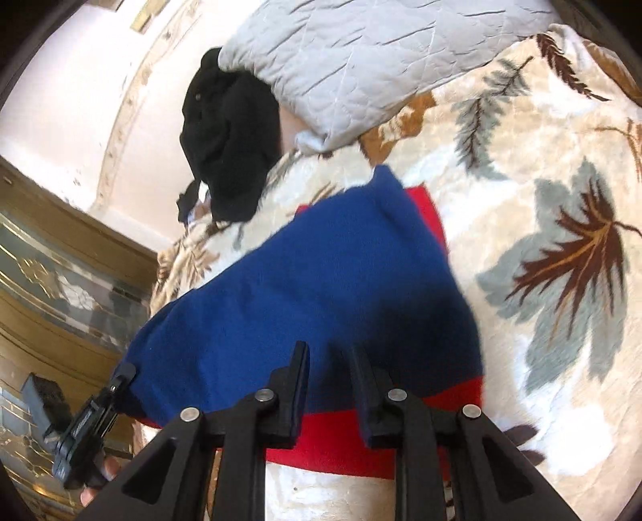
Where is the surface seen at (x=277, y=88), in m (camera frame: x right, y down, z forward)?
(-0.071, -0.289, 0.278)

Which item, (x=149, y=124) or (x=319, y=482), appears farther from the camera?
(x=149, y=124)

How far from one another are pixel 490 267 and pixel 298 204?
26.0 cm

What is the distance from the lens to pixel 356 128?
10.66 inches

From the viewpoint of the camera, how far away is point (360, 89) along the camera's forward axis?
9.11 inches

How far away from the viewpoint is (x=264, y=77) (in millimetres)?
282

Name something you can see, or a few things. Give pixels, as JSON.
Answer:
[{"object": "blue knit garment", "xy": [321, 281]}, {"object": "floral blanket", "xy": [542, 200]}, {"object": "grey quilted pillow", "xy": [361, 60]}, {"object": "red garment", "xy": [341, 449]}]

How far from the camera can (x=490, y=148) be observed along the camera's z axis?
0.16 meters

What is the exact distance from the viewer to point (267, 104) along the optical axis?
381 mm

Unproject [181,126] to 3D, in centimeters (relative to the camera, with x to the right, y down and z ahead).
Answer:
(-51.3, -56.0, 63.7)

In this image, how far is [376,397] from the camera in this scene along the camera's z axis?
0.259 feet

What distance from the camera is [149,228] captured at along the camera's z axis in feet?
3.56

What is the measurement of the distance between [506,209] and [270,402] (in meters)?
0.19

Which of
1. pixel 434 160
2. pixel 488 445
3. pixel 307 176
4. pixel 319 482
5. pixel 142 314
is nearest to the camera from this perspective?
pixel 488 445

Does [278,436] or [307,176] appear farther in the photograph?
[307,176]

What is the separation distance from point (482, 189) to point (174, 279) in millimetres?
743

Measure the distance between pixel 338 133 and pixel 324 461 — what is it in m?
0.35

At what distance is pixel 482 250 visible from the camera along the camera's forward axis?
5.69 inches
